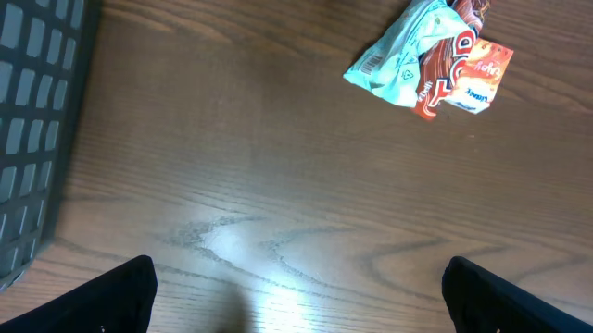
The separation between the fingertips and the close orange packet measures 30.7 cm.
